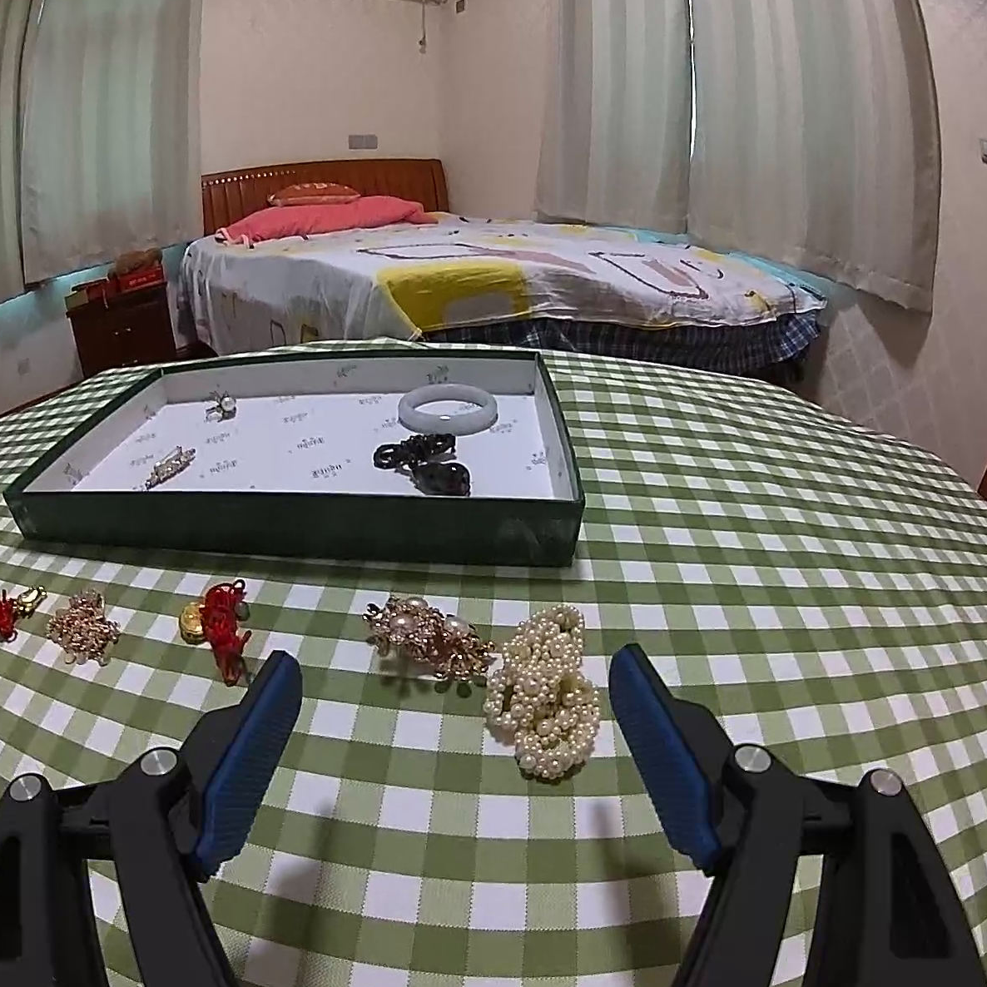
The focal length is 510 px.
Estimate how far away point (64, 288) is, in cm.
167.3
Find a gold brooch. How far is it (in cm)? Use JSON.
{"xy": [428, 637], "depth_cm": 17.7}
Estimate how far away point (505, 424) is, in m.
0.34
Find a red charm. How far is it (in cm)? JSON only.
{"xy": [220, 624], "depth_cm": 17.8}
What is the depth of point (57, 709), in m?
0.15
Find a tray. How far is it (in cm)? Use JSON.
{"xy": [303, 524], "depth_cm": 21.7}
